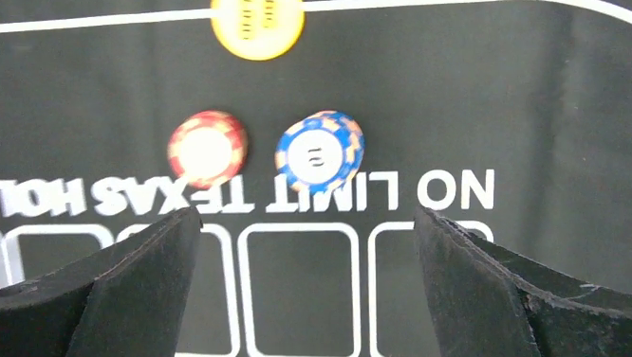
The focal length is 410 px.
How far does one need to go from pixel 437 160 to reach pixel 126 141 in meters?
0.186

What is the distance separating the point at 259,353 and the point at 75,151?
175 mm

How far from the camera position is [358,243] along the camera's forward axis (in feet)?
0.821

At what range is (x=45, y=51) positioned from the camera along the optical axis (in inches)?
9.43

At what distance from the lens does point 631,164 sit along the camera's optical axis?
0.228m

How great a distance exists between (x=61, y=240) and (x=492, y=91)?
0.920ft

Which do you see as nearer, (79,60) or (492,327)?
(492,327)

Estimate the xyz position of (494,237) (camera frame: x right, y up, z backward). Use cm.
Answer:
(10.5, -3.4, -24.3)

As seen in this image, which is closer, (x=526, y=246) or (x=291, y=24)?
(x=291, y=24)

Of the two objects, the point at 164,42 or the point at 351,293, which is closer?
the point at 164,42

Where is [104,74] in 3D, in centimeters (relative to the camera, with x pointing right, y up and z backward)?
(-12.6, 6.2, -24.0)

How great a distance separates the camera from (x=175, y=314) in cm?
12.3

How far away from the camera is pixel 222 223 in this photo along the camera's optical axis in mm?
254

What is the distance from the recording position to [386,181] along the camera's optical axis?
0.241 meters

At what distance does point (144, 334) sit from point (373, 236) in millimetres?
167

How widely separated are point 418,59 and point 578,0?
86 mm

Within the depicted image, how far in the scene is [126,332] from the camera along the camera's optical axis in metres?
0.091

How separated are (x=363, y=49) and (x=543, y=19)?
0.095 metres

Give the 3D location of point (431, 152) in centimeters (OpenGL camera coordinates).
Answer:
(6.5, 1.5, -23.5)

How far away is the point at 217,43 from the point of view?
0.231 m

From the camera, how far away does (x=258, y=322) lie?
0.875ft

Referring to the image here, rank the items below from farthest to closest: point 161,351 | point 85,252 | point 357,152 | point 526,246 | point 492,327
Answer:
point 85,252
point 526,246
point 357,152
point 161,351
point 492,327

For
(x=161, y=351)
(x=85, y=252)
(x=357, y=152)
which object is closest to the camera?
(x=161, y=351)
